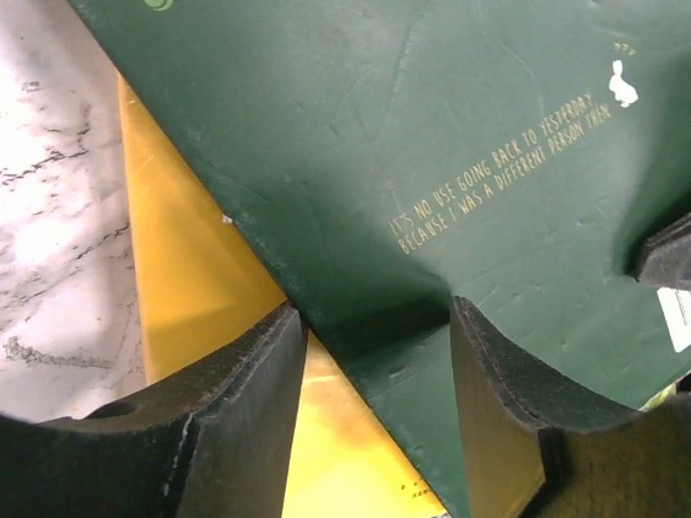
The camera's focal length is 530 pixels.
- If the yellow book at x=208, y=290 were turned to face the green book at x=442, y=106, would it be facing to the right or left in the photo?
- right
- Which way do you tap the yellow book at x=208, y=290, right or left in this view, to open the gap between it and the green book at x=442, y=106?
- left
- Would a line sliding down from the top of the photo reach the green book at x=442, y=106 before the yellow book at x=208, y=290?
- yes
